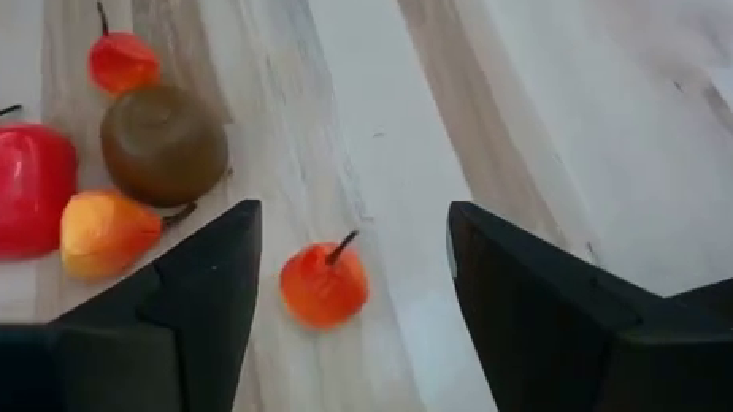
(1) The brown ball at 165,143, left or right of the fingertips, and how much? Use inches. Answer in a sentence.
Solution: Compared with the fingertips, the brown ball at 165,143 sits off to the side by 2.5 inches left.
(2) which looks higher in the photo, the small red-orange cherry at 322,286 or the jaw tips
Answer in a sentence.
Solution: In the photo, the jaw tips appear higher than the small red-orange cherry at 322,286.
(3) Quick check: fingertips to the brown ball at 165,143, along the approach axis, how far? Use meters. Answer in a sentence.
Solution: For the fingertips to be even with the brown ball at 165,143, the arm must advance 0.084 meters.
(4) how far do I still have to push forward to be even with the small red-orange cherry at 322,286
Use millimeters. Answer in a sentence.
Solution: Ignoring sideways offset, the small red-orange cherry at 322,286 is ahead of the fingertips along the gripper's pointing direction by 47 millimeters.
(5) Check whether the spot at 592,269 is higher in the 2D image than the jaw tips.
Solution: No.
